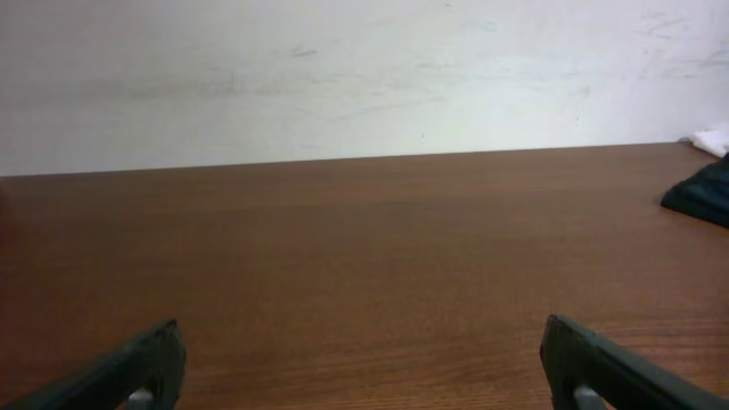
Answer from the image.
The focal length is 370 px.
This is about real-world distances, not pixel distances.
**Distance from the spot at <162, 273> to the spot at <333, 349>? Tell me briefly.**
Straight line: 20.9 centimetres.

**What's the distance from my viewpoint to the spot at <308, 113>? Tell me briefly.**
Looks like 58.6 centimetres.

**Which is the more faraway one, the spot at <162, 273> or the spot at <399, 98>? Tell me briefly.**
My answer is the spot at <399, 98>.

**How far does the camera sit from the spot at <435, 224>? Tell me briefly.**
Around 44.4 centimetres.

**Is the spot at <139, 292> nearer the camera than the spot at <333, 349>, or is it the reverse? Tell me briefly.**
Going with the spot at <333, 349>.

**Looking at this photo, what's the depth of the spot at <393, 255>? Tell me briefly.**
The depth is 39.6 centimetres.

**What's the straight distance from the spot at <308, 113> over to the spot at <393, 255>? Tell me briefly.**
That's roughly 30.1 centimetres.

